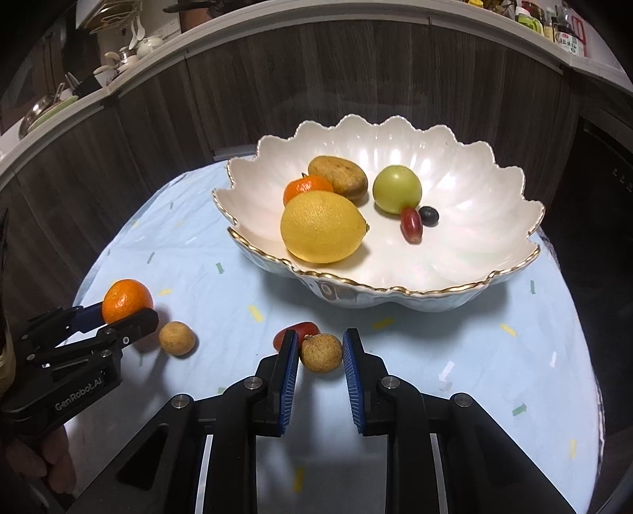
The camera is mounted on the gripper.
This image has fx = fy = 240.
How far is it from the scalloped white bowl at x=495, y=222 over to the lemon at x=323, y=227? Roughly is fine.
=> Approximately 16 centimetres.
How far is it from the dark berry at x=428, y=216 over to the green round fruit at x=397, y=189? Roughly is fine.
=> Approximately 4 centimetres.
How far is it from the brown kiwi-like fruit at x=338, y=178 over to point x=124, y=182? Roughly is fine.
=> Approximately 86 centimetres.
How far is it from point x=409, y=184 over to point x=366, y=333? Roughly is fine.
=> Approximately 13 centimetres.
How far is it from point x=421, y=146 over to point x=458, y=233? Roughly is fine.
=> Approximately 13 centimetres.
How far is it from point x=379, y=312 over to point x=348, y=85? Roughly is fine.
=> Approximately 50 centimetres.
